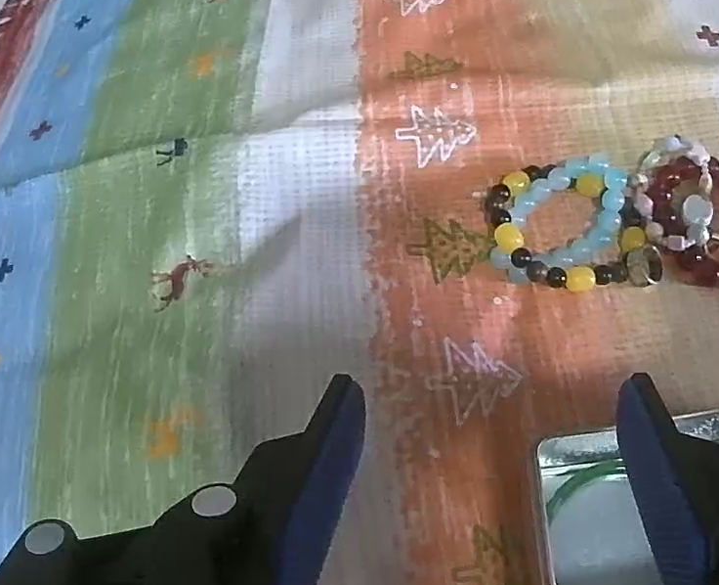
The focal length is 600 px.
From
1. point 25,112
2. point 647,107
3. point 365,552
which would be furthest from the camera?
point 25,112

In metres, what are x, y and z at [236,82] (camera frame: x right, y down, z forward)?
(-0.082, -0.129, 0.359)

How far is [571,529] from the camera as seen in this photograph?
0.22 meters

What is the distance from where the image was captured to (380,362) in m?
0.27

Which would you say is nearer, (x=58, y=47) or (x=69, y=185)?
(x=69, y=185)

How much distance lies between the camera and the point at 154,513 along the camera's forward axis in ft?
0.82

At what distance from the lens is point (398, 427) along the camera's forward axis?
0.820ft

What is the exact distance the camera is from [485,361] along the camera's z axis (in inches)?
10.35

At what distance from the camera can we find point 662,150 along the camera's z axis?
0.957 feet

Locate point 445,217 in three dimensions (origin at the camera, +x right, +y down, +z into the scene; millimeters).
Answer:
(43, -38, 299)

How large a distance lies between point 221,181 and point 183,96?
9.0 cm

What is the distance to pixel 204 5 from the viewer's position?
0.40m

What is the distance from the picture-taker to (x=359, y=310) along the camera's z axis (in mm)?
279

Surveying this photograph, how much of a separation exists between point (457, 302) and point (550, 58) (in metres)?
0.17

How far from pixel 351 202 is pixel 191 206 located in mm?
87

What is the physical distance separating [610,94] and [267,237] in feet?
0.68

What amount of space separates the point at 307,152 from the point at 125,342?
0.456ft

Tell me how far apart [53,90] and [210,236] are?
0.22 m

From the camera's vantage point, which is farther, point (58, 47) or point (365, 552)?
point (58, 47)

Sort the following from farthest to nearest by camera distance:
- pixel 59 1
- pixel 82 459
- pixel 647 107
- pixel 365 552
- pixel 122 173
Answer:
pixel 59 1 > pixel 122 173 > pixel 647 107 > pixel 82 459 > pixel 365 552

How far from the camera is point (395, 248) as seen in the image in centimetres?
29.4

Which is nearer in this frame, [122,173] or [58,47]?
[122,173]

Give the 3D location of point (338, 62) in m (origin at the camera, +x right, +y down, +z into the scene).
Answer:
(-0.017, -0.143, 0.360)
